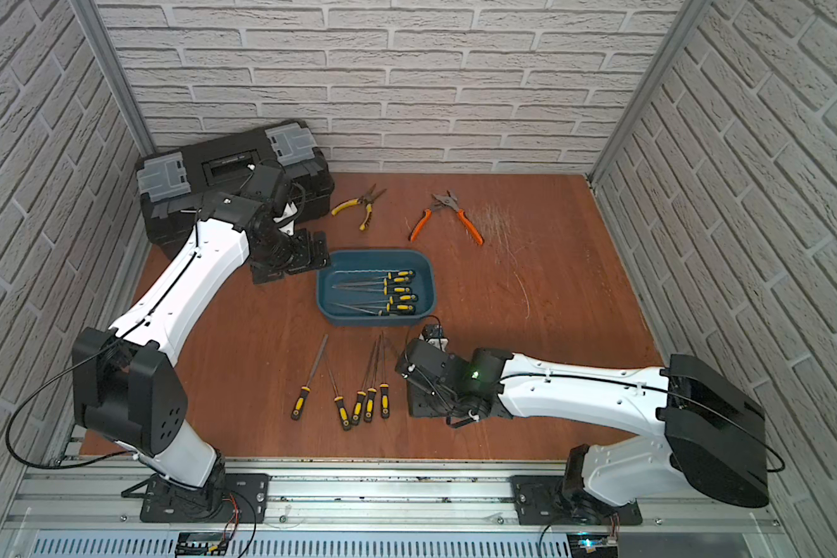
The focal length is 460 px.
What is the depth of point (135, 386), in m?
0.430
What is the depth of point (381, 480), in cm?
78.7
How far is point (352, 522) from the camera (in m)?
0.740
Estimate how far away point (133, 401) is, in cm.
43.6
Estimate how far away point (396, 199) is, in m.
1.182
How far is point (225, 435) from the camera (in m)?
0.826
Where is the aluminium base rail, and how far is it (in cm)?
(359, 515), 75.0 cm
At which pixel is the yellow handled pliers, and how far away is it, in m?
(368, 197), 1.173 m
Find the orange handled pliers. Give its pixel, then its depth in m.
(440, 202), 1.163 m
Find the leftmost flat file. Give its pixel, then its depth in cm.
(298, 408), 83.8 cm
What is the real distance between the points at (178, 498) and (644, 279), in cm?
105.9
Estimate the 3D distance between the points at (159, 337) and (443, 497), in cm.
58.4
